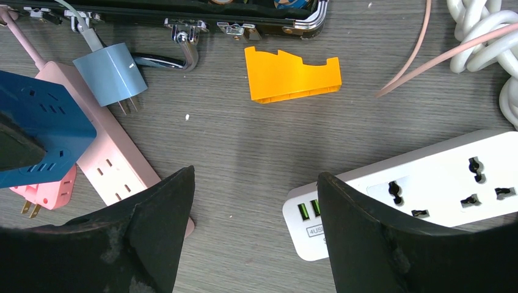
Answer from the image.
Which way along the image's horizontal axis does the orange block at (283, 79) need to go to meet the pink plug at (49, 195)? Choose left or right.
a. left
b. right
a
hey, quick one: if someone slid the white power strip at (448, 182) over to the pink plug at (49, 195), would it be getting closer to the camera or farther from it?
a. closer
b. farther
b
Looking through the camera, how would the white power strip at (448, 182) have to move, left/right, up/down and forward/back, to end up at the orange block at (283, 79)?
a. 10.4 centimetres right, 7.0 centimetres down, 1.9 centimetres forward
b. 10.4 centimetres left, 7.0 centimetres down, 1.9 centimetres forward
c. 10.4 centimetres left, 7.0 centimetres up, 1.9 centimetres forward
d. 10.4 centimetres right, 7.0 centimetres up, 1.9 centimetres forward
c
